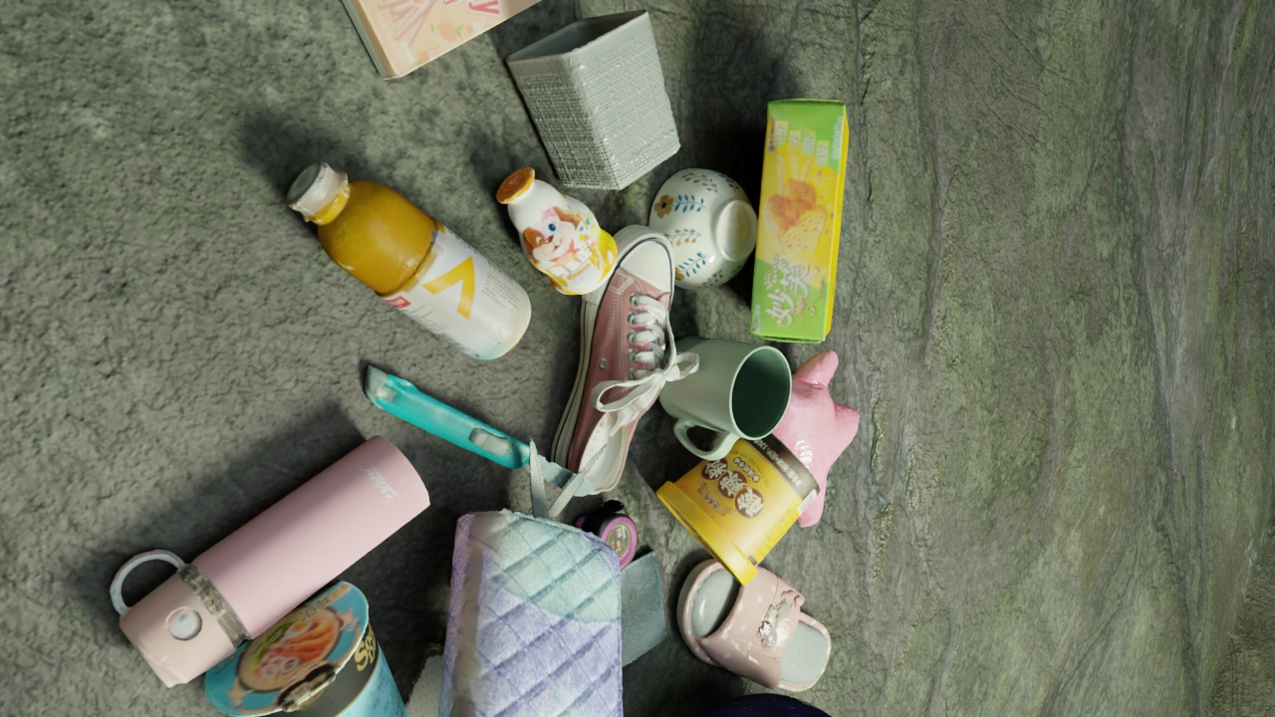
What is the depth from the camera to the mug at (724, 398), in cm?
83.9
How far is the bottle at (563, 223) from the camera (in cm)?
72.6
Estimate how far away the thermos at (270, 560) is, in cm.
61.4
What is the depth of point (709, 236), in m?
0.813
